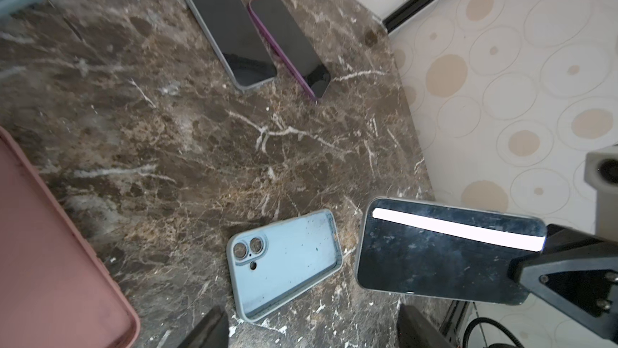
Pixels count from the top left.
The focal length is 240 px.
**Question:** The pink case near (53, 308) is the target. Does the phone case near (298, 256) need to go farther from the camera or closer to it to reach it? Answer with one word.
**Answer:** closer

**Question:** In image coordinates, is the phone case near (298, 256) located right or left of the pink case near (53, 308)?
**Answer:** right

